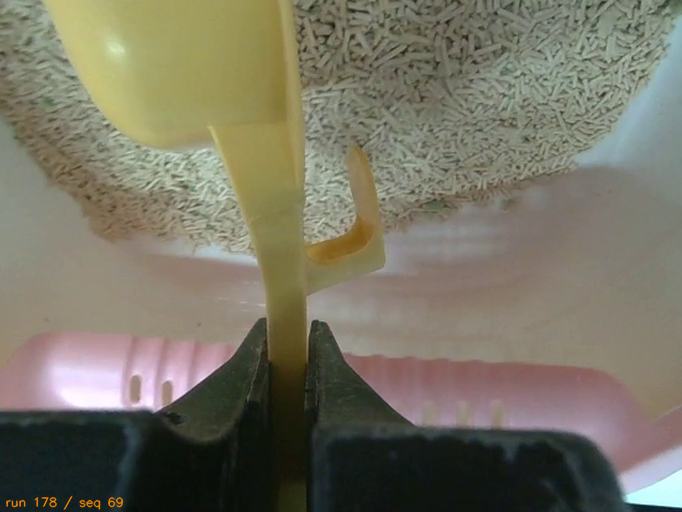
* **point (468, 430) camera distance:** 3.5 cm
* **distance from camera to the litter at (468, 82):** 15.1 cm
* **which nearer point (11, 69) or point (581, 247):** Point (11, 69)
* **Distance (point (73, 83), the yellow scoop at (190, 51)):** 11.2 cm
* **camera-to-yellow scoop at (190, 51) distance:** 6.5 cm
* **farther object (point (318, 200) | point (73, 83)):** Point (318, 200)
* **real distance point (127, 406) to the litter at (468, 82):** 16.5 cm
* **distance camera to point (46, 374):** 16.9 cm
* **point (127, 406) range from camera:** 17.7 cm
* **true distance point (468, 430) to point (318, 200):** 16.3 cm
